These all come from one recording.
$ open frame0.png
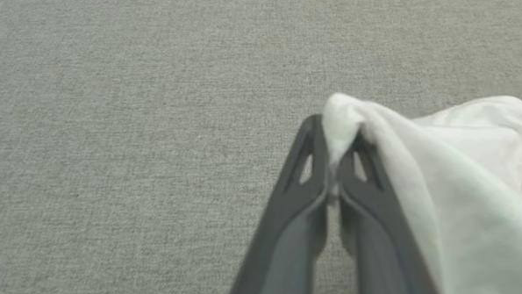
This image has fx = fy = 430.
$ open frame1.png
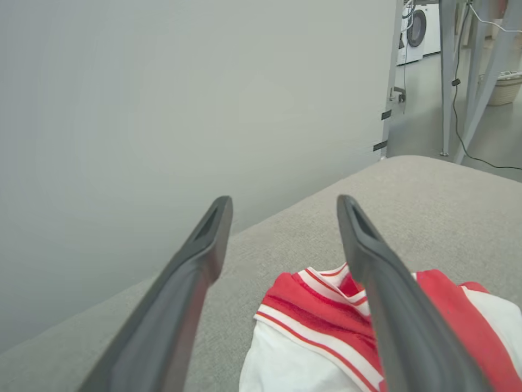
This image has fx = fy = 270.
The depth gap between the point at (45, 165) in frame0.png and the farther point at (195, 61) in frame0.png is 4 cm.
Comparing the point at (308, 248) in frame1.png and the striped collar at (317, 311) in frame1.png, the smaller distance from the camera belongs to the striped collar at (317, 311) in frame1.png.
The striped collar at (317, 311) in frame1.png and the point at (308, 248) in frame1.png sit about 12 cm from each other.
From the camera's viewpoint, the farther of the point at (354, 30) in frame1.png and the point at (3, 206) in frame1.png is the point at (354, 30) in frame1.png.
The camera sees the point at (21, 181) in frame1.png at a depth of 41 cm.
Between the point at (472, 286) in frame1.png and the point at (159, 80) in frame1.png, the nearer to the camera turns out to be the point at (472, 286) in frame1.png.
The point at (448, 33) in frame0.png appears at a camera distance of 26 cm.
